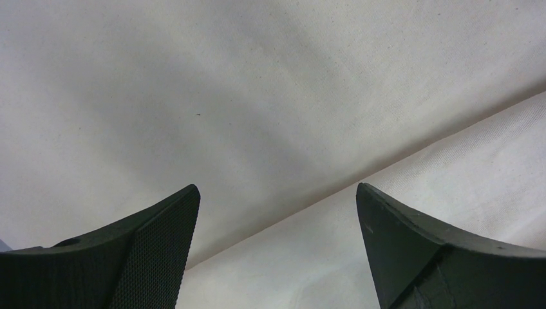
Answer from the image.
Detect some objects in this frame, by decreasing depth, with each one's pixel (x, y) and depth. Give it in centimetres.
1. white fabric sheet: [109, 109], 18.8 cm
2. white fabric sheet: [487, 178], 18.5 cm

